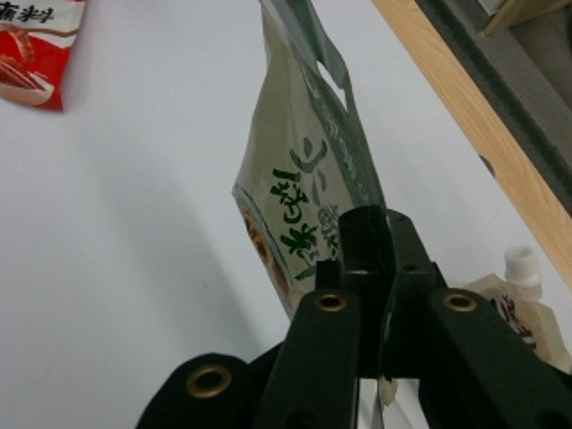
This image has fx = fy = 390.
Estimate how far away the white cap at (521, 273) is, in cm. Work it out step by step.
True span ≈ 1.7 cm
Opposite edges: (506, 273), (538, 273)
Apparent span = 538 - 506 = 32 px
Depth = focal length · true span / apparent span = 390 · 1.7 / 32 = 20.7 cm
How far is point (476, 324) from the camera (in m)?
0.07
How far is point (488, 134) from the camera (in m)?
0.49
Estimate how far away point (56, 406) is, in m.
0.26
